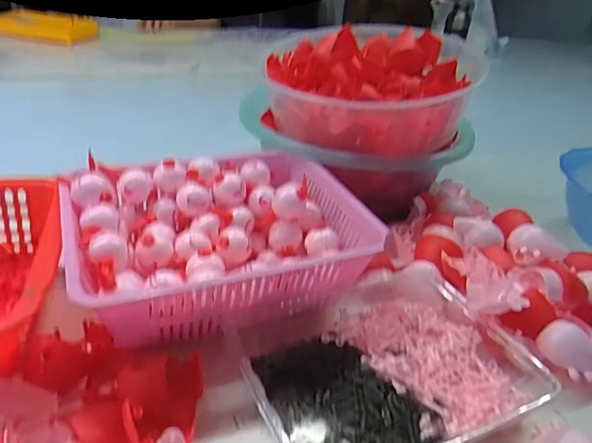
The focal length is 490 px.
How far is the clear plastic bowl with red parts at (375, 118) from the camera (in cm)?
63.0
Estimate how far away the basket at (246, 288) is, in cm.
47.6
